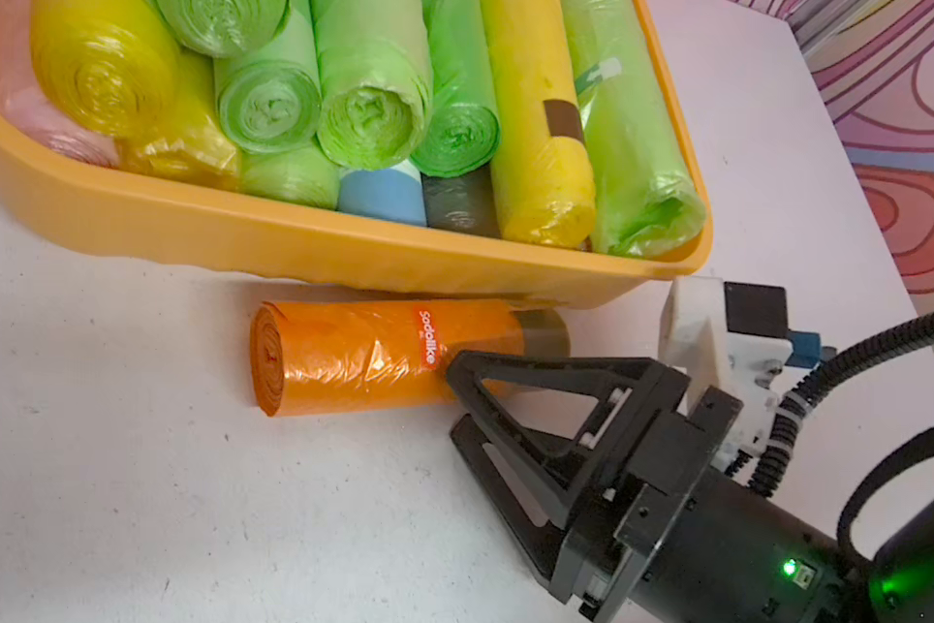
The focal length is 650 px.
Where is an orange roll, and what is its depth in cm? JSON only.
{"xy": [338, 356], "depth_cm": 25.5}
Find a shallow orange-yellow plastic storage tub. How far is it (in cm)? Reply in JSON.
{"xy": [99, 210], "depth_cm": 21.6}
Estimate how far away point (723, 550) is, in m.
0.22
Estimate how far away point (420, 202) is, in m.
0.30
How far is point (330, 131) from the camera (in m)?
0.26
